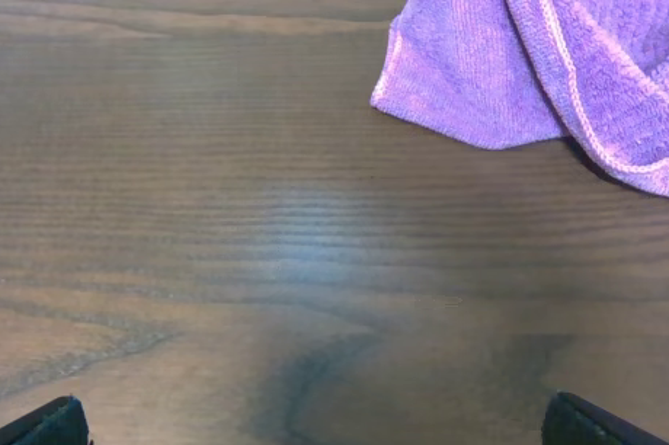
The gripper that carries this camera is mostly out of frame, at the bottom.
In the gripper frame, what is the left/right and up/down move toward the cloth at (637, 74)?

right by 13.6cm, then up by 6.0cm

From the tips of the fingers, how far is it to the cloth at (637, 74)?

~20.3cm

